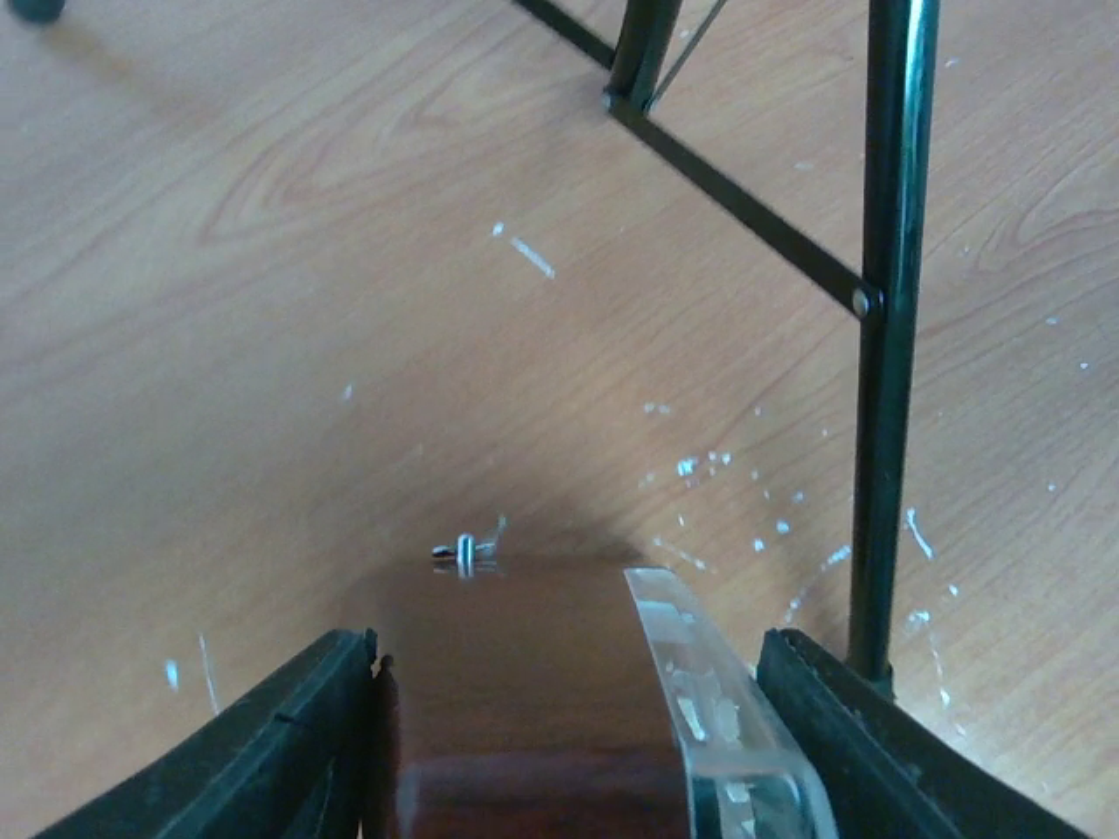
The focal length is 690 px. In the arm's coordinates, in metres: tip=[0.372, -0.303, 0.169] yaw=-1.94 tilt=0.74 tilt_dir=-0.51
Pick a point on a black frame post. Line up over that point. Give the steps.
Black frame post: at (903, 27)
Spot straight below the gripper: (511, 646)
Offset right in the image ~ 0.069 m
Offset up in the image ~ 0.120 m
Image right, in the arm's axes = (cos(yaw), sin(yaw)) = (cos(-1.94), sin(-1.94)) = (-0.361, -0.933)
Image up, in the arm's axes = (-sin(yaw), cos(yaw)) = (0.933, -0.361)
Move = offset right * image right + offset up * image up = 0.069 * (-0.361, -0.933) + 0.120 * (0.933, -0.361) = (0.087, -0.108) m
Goal = tip + move = (0.372, -0.303) + (0.087, -0.108) = (0.459, -0.411) m
Length of the move = sqrt(0.087**2 + (-0.108)**2) = 0.139 m
Lined up already (within 0.02 m)? 0.139 >= 0.02, so no
